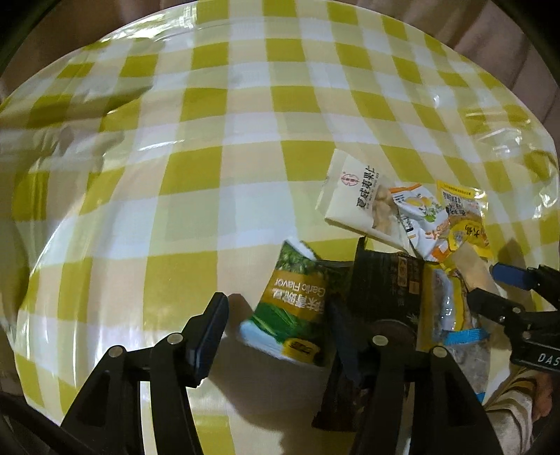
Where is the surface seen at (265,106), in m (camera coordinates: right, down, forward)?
(-0.013, -0.159, 0.219)

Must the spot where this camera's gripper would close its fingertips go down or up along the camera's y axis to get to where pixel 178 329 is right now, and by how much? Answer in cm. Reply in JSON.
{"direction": "down", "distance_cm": 2.2}

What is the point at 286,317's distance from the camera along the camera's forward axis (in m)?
0.108

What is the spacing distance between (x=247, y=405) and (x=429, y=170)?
0.915ft

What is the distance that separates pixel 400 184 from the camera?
0.586 ft

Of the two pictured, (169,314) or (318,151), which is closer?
(169,314)

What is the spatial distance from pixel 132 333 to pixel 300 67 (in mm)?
359

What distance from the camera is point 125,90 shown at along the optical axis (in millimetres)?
180

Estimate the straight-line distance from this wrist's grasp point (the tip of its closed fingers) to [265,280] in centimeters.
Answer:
1.3

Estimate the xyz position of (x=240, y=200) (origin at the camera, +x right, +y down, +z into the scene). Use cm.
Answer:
(-2.8, -3.1, 16.3)

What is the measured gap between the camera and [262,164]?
0.593ft

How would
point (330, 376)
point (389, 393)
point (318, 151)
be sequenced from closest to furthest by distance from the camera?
1. point (389, 393)
2. point (330, 376)
3. point (318, 151)

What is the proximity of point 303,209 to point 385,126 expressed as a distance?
0.180m

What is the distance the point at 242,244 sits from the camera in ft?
0.483

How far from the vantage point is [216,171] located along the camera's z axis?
6.95 inches

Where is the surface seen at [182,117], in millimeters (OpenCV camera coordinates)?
(-112, -147, 208)

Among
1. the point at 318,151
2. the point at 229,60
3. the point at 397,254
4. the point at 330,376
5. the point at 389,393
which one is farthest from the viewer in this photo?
the point at 229,60

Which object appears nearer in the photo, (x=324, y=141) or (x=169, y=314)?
(x=169, y=314)

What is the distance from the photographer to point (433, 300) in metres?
0.121

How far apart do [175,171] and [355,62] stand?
1.019 feet

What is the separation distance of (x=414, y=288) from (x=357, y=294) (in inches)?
1.71

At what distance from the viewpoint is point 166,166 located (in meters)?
0.180

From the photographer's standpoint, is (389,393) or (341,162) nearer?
(389,393)

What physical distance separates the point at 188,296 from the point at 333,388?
0.347ft

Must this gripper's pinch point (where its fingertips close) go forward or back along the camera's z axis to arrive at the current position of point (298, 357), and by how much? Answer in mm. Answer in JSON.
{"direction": "back", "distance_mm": 29}

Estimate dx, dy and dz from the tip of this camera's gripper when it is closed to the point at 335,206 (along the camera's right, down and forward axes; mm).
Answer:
(39, -58, 8)

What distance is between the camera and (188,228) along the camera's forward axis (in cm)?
15.1
